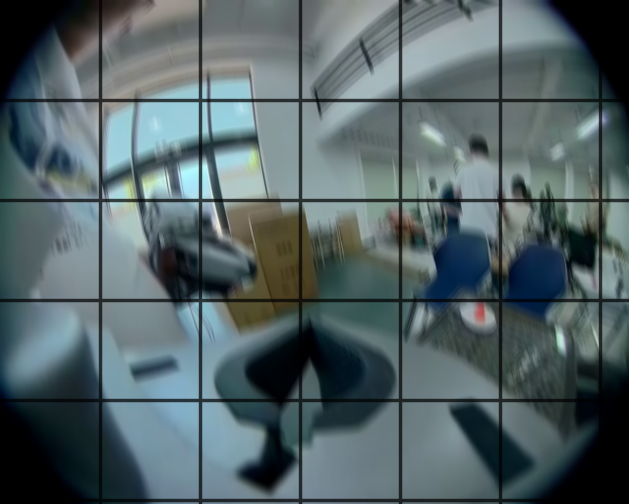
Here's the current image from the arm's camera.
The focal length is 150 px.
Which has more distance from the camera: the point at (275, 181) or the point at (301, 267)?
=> the point at (275, 181)
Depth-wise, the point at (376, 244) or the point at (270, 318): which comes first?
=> the point at (270, 318)
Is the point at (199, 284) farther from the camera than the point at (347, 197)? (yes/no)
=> no
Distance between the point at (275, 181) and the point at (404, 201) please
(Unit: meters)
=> 4.33 meters
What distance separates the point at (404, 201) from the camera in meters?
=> 4.59 meters
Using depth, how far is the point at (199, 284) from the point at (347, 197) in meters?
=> 3.76 meters
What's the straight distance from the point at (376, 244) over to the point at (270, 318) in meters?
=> 3.34 meters
